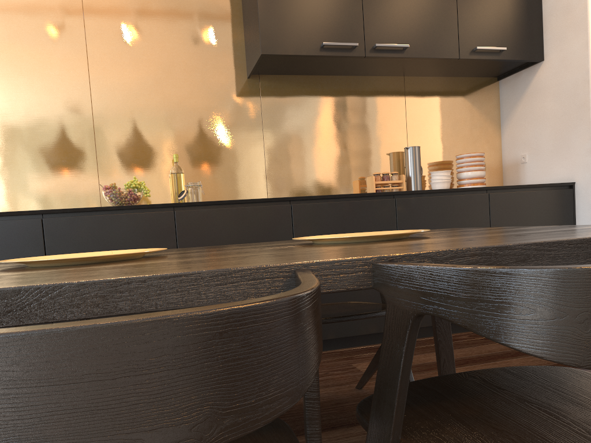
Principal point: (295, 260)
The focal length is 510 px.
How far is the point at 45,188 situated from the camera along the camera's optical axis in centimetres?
312

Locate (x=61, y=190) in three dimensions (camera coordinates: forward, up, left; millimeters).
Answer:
(3145, 427, 1442)

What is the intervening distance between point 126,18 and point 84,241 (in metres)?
1.57

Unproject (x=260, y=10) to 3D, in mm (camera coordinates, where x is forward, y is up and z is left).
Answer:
(2939, 1439, 204)

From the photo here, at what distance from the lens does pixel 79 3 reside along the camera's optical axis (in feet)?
10.2

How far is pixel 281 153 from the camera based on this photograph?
3.50 m

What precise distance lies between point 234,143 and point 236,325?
315 centimetres

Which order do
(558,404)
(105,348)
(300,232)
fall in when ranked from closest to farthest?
(105,348) < (558,404) < (300,232)

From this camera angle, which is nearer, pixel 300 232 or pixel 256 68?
pixel 300 232

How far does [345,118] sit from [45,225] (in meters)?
2.10

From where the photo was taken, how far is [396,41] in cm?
317

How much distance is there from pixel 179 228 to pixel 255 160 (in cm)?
100

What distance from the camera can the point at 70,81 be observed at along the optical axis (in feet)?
10.3

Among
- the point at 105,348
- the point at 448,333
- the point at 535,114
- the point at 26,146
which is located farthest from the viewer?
the point at 535,114

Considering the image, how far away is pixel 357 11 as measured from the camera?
122 inches

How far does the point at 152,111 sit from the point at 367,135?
1.49 meters

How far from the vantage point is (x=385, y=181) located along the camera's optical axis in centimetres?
351

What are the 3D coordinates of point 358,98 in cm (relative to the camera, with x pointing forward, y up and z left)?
(362, 114, -45)

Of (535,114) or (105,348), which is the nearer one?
(105,348)

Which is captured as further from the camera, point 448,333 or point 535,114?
point 535,114

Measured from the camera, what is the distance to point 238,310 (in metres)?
0.39

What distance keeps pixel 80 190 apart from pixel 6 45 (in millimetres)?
937

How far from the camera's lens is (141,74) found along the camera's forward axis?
3234 millimetres
